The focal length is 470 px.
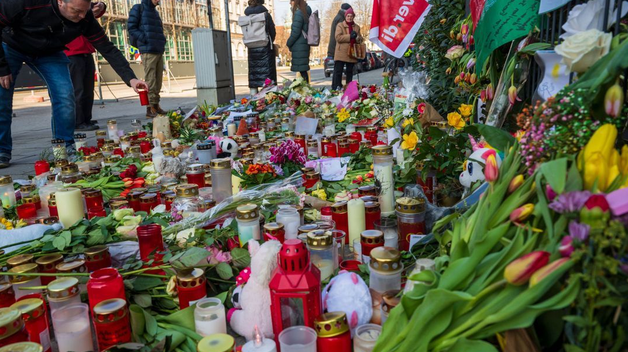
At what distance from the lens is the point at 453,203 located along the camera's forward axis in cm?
222

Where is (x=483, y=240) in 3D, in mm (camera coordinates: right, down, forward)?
(358, 136, 994)

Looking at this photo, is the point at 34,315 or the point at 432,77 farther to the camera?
the point at 432,77

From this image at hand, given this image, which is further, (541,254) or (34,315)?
(34,315)

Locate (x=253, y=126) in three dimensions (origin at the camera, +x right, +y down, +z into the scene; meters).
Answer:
(-0.70, -0.57, 5.32)

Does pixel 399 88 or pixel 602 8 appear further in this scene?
pixel 399 88

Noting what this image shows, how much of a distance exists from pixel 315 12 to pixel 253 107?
399 centimetres

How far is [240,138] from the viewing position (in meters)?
4.06

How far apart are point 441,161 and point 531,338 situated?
1537 millimetres

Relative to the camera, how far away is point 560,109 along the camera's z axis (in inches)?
41.4

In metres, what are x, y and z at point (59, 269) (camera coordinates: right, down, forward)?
(-0.87, 0.32, 1.58)

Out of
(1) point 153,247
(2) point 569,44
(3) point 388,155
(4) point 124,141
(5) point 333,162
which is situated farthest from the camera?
(4) point 124,141

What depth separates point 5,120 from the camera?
172 inches

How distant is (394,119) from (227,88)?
6172mm

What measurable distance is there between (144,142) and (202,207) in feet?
7.62

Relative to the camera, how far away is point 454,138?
7.69ft

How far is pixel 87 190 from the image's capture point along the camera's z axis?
2.58 meters

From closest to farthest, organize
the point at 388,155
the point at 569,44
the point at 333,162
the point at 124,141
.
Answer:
the point at 569,44, the point at 388,155, the point at 333,162, the point at 124,141

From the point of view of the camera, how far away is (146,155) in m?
3.79

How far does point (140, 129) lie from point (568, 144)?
5.86 metres

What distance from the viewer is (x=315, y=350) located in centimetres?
129

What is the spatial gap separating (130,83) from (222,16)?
158 ft

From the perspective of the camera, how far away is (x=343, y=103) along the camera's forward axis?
567cm
